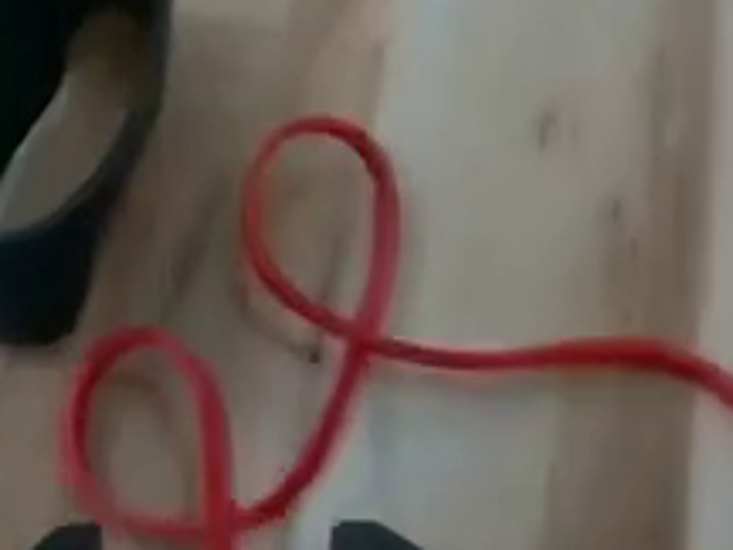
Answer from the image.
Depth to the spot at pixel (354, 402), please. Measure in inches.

5.3 inches.

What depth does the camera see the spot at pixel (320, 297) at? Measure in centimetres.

14.0 centimetres.

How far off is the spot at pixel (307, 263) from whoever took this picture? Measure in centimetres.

14.2 centimetres.

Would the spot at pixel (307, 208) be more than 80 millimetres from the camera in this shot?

Yes.

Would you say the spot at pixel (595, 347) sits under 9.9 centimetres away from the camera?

No.

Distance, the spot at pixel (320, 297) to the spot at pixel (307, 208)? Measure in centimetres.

1.3 centimetres.

